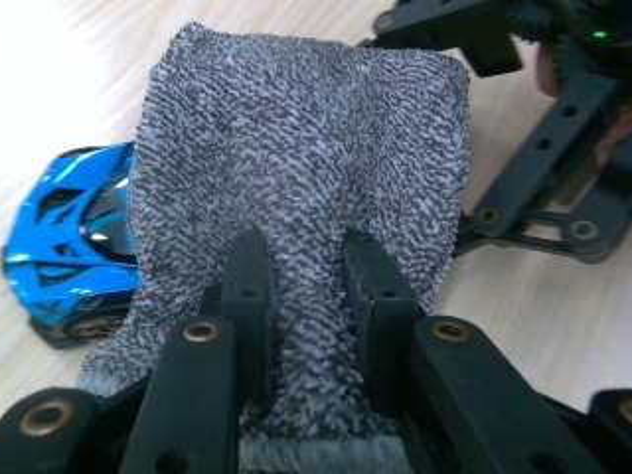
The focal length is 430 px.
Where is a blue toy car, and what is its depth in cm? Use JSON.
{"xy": [70, 269], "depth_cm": 13.9}
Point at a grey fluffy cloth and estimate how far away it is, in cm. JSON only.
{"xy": [303, 139], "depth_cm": 10.6}
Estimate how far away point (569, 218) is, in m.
0.111
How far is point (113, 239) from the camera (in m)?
0.143
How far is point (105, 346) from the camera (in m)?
0.101
